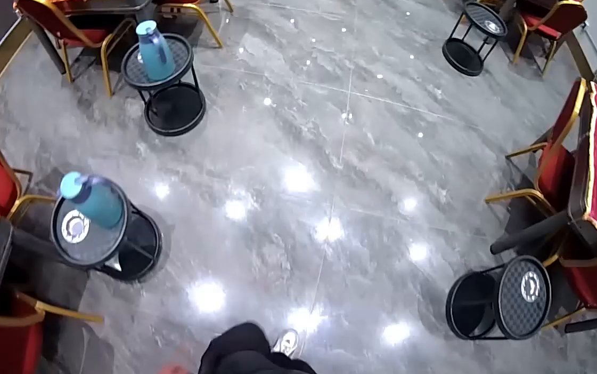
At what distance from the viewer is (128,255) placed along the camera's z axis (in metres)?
1.319

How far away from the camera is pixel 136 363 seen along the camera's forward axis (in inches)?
45.91

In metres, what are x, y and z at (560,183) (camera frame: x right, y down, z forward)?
(1.362, 0.001, 1.287)

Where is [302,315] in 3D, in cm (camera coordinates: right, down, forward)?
(2.8, 57.3, 139.1)

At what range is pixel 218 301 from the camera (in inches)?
53.82

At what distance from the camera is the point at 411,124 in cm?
183.0

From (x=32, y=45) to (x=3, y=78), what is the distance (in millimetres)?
370

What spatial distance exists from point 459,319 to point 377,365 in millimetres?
486

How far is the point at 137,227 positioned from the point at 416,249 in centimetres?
136.8

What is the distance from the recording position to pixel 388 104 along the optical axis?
1.875m

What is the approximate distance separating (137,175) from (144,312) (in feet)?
2.288

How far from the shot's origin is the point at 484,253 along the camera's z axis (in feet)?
5.128

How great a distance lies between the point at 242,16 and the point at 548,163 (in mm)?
2102

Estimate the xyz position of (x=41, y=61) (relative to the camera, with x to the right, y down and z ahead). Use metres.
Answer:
(-1.827, -0.909, 1.700)

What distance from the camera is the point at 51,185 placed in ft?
4.803

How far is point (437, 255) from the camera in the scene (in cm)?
156.4

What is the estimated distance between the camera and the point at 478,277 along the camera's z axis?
5.041 ft

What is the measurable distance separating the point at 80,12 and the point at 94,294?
1459mm
